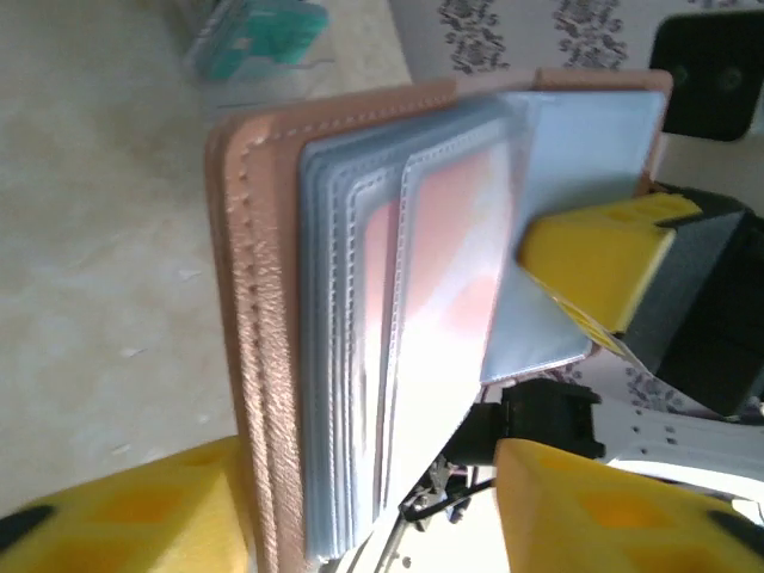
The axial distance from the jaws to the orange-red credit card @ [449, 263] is 2.4 centimetres.
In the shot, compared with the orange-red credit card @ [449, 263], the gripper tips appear lower.
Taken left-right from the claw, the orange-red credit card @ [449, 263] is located 1.5 centimetres to the right.
